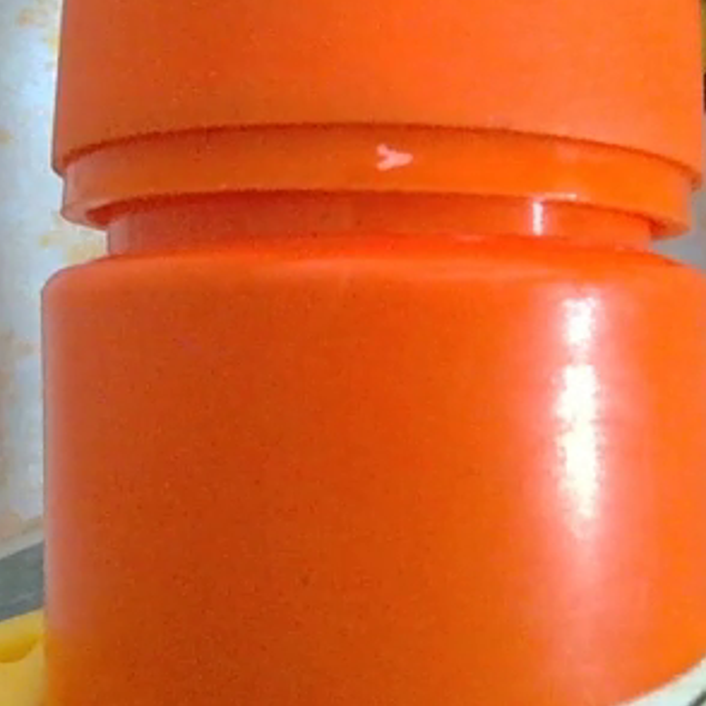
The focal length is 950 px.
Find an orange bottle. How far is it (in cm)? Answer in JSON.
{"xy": [385, 474], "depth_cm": 5.2}
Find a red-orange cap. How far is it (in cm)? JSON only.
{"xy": [375, 6], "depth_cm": 5.3}
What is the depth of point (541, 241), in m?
0.06
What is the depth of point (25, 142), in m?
0.52
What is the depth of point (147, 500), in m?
0.06
